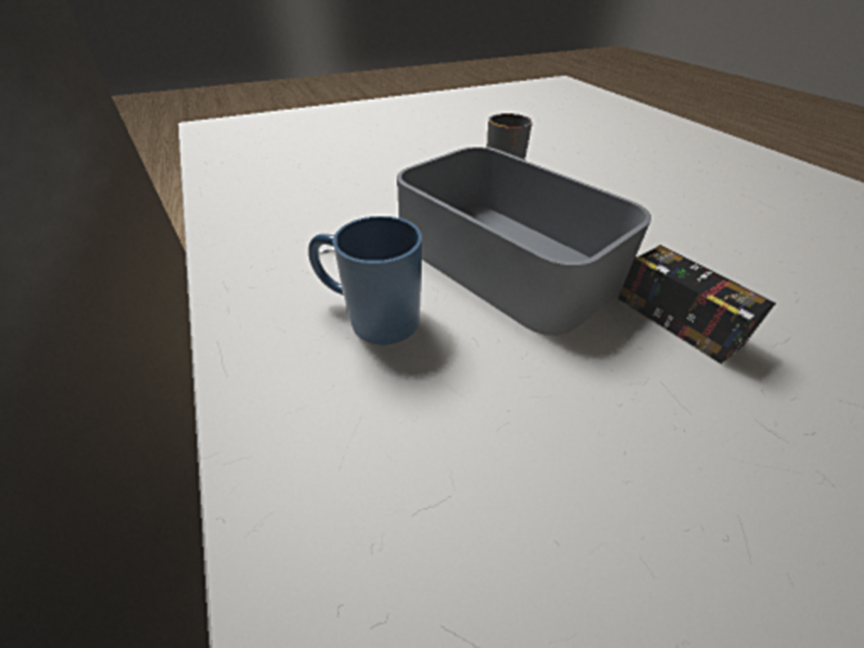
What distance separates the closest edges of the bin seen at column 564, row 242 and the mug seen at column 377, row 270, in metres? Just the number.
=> 0.06
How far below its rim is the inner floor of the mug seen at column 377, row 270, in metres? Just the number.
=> 0.09
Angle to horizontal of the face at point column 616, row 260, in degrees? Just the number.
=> 90
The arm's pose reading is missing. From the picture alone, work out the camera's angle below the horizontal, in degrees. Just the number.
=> 43
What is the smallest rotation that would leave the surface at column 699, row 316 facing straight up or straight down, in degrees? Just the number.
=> 90
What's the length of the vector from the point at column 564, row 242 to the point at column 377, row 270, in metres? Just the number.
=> 0.27
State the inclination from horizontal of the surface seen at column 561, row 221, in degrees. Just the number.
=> 90
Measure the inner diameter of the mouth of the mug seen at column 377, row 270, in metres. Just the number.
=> 0.07
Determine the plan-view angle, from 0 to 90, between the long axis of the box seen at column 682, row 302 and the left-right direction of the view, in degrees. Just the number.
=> 55
